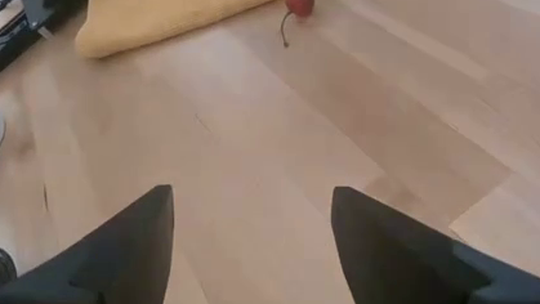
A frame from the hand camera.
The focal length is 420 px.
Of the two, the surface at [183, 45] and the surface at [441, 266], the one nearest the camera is the surface at [441, 266].
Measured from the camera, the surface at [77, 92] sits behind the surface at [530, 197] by 9 in.
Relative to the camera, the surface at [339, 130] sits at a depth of 12 in.
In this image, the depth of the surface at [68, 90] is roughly 18 in.
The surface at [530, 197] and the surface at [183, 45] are 13 in apart.
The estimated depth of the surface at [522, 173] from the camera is 10 in.
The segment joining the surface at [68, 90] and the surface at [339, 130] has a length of 13 in.
